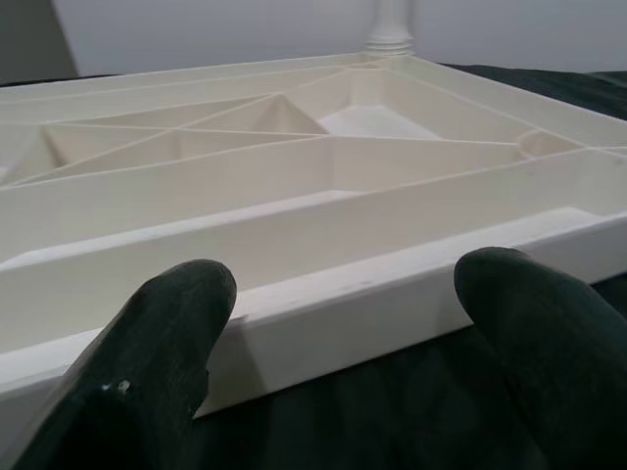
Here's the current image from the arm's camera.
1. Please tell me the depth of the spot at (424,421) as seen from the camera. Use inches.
Close to 4.7 in.
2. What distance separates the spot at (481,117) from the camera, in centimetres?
It's about 24.6 cm away.
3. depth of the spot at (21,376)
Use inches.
It's roughly 3.6 in from the lens.
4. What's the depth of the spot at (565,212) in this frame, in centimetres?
Maybe 17.7 cm.
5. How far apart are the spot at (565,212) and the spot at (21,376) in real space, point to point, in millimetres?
Somewhere around 204 mm.
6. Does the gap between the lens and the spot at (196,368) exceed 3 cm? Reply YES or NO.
YES
